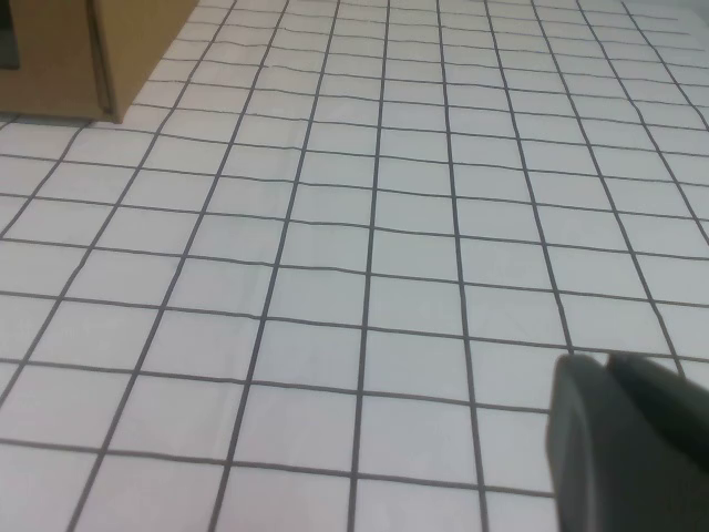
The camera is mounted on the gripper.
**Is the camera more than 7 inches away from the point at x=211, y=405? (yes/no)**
Yes

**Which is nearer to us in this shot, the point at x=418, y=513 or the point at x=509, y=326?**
The point at x=418, y=513

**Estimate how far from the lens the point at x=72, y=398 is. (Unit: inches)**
Approximately 10.7 inches

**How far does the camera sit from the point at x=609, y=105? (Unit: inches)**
Approximately 19.9 inches

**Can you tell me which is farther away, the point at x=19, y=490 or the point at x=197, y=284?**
The point at x=197, y=284

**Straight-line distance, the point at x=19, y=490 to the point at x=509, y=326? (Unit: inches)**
Approximately 8.5 inches

